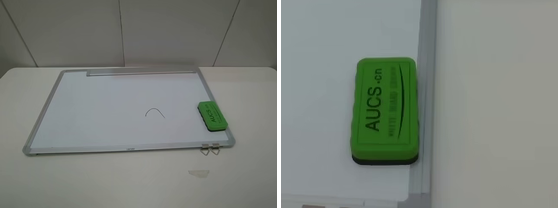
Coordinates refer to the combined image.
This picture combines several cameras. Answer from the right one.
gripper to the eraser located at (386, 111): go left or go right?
right

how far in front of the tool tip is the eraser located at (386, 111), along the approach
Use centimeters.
30.8

